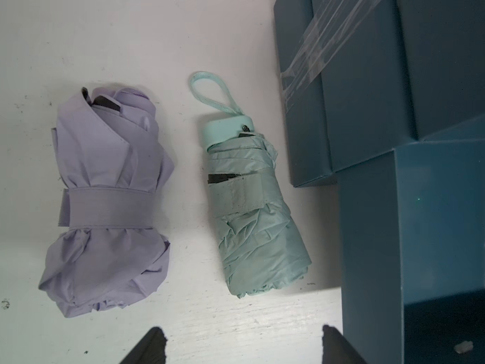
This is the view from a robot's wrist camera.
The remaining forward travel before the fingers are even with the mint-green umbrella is 4.2in.
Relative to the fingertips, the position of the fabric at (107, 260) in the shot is higher.
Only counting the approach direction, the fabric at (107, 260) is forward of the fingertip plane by 3.0in.
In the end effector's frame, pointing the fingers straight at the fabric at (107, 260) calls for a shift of 4.1in to the left and 0.9in down.
